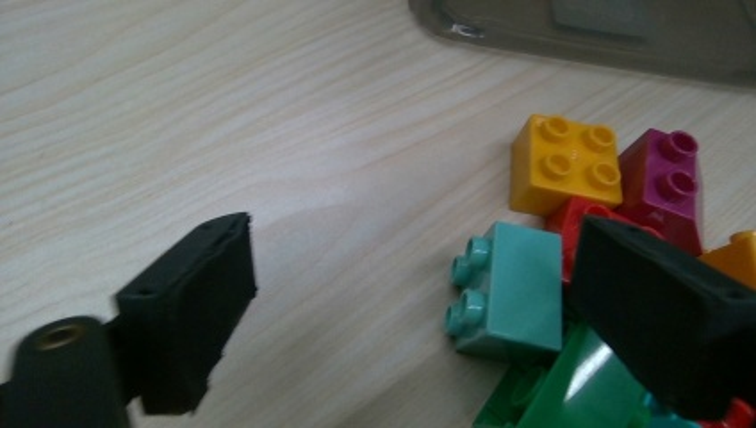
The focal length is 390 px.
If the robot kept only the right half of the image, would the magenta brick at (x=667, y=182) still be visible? yes
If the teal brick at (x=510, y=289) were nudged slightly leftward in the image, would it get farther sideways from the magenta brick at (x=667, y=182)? yes
